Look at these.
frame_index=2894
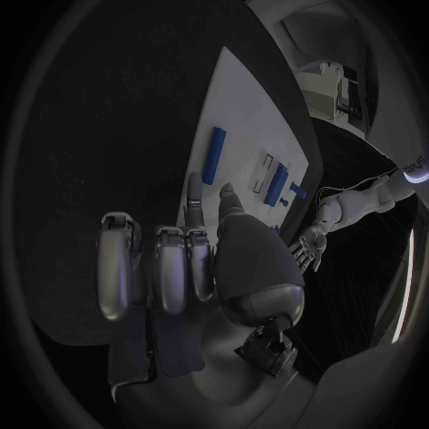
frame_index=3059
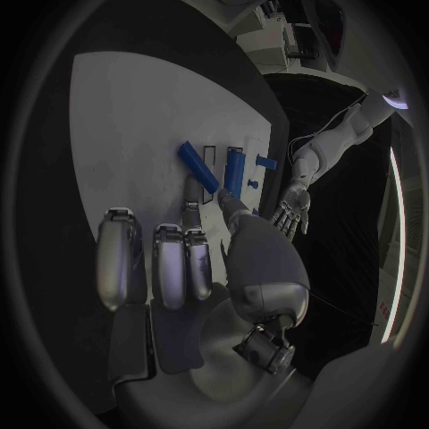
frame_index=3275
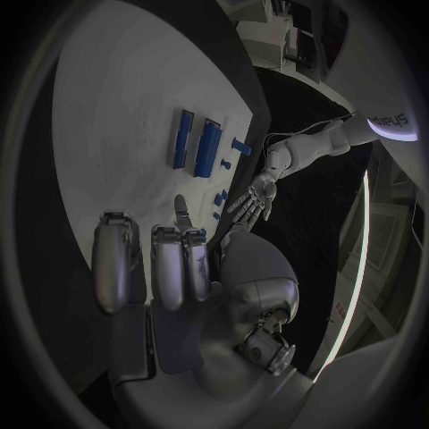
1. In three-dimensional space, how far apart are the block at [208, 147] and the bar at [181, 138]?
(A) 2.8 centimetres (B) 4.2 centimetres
B
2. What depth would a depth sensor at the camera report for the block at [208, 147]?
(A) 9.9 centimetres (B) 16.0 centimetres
B
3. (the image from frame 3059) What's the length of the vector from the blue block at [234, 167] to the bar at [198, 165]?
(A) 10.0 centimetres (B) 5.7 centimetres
B
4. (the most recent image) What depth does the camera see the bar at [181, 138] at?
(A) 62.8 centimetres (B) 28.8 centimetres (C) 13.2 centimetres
C
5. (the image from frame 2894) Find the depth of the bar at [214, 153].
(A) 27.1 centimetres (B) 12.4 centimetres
B
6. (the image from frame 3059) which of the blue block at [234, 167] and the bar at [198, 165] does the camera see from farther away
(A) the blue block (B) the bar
A
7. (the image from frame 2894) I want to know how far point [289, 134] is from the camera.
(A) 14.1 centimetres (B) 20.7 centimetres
B
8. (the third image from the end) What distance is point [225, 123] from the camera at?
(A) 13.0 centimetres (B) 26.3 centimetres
A
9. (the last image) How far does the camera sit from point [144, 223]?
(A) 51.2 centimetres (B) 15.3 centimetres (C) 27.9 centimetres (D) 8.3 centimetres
B
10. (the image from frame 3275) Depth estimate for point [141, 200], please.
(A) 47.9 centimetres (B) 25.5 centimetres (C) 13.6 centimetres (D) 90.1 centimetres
C
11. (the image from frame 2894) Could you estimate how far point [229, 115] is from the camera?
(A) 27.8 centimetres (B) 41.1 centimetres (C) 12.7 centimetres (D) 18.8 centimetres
C
